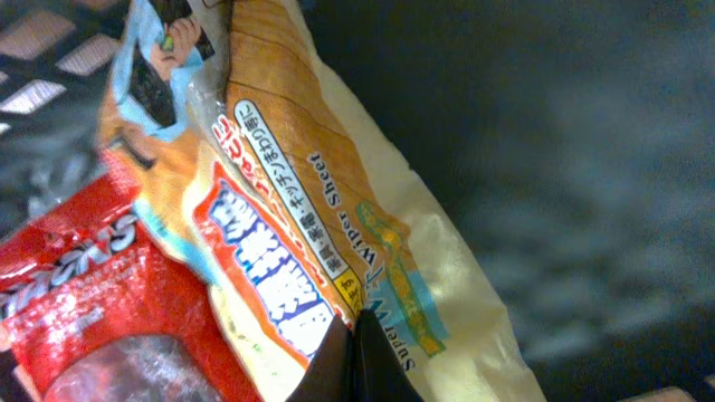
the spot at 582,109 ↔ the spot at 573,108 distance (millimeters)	4
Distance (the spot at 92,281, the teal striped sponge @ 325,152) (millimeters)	teal striped sponge not found
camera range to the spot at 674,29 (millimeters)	143
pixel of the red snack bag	77,292
